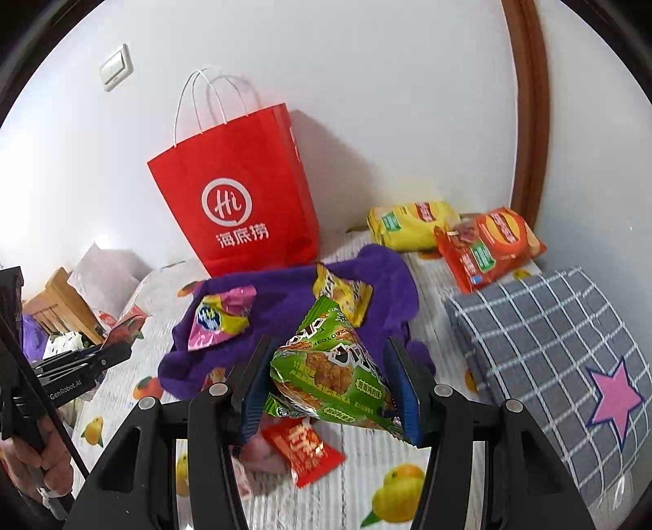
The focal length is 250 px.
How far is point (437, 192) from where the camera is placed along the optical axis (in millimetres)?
468

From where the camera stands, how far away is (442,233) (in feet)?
1.169

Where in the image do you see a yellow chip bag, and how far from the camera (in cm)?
[412,224], 40.3 cm

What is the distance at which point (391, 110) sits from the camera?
361 mm

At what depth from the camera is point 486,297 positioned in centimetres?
27.6

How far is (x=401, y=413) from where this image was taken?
0.253 ft

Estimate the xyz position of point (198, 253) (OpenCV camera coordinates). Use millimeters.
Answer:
(-248, -43, 422)

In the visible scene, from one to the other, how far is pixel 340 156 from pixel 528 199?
17.08 inches

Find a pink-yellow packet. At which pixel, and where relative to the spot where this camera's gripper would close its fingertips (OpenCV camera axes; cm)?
(215, 321), offset (-15.8, 2.4, 18.3)

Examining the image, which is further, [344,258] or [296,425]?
[344,258]

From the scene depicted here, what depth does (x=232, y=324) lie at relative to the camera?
31.9cm

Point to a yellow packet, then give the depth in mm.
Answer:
(342, 294), 319 mm

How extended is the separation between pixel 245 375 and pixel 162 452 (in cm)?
4.2

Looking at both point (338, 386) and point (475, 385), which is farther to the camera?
point (475, 385)

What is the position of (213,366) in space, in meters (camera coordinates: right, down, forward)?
(-0.164, 0.126, 0.309)

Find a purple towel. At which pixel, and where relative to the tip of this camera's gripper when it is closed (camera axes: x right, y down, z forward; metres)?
[285, 297], offset (-0.073, -0.005, 0.257)

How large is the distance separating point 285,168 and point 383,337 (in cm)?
26.0

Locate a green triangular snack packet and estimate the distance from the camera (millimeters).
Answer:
(330, 367), 86 millimeters

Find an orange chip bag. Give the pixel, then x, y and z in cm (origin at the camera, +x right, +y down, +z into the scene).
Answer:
[489, 244], at (23.5, -4.8, 31.8)

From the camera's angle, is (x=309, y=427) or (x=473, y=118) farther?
(x=473, y=118)

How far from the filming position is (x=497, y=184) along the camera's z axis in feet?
1.460

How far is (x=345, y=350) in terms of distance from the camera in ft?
0.303
